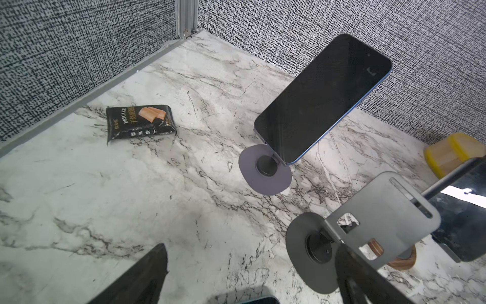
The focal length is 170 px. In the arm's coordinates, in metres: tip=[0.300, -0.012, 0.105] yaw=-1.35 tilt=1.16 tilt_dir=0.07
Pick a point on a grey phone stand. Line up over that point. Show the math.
Grey phone stand: at (397, 220)
Spot straight below the gripper: (217, 271)
Error right in the picture ≈ 0.137 m
Error up in the picture ≈ 0.030 m
Picture right, in the arm's axes = (cos(yaw), sin(yaw)) = (cos(-1.35), sin(-1.35)) = (0.219, -0.976)
Picture up, in the arm's axes = (-sin(yaw), cos(yaw)) = (0.976, 0.219)
Move = error right × picture right + error up × picture up = 0.137 × (0.219, -0.976) + 0.030 × (0.976, 0.219) = (0.059, -0.127) m
New position = tip + move = (0.300, -0.012) + (0.059, -0.127) = (0.359, -0.139) m
Distance to move = √(0.059² + (-0.127)²) = 0.140 m
Already lined up (within 0.02 m)? 0.140 ≥ 0.02, so no
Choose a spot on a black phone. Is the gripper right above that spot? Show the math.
Black phone: at (348, 69)
Spot straight below the gripper: (217, 271)
Error right in the picture ≈ 0.099 m
Error up in the picture ≈ 0.160 m
Picture right, in the arm's axes = (cos(yaw), sin(yaw)) = (cos(-1.35), sin(-1.35)) = (0.219, -0.976)
Picture up, in the arm's axes = (-sin(yaw), cos(yaw)) = (0.976, 0.219)
Move = error right × picture right + error up × picture up = 0.099 × (0.219, -0.976) + 0.160 × (0.976, 0.219) = (0.178, -0.062) m
New position = tip + move = (0.300, -0.012) + (0.178, -0.062) = (0.478, -0.074) m
Distance to move = √(0.178² + (-0.062)²) = 0.188 m
Lined up (within 0.02 m)? 0.188 ≥ 0.02, so no
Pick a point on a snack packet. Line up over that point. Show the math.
Snack packet: at (144, 120)
Spot straight below the gripper: (217, 271)
Error right in the picture ≈ -0.111 m
Error up in the picture ≈ 0.144 m
Picture right, in the arm's axes = (cos(yaw), sin(yaw)) = (cos(-1.35), sin(-1.35)) = (0.219, -0.976)
Picture up, in the arm's axes = (-sin(yaw), cos(yaw)) = (0.976, 0.219)
Move = error right × picture right + error up × picture up = -0.111 × (0.219, -0.976) + 0.144 × (0.976, 0.219) = (0.116, 0.140) m
New position = tip + move = (0.300, -0.012) + (0.116, 0.140) = (0.416, 0.128) m
Distance to move = √(0.116² + 0.140²) = 0.182 m
Already lined up (within 0.02 m)? 0.182 ≥ 0.02, so no
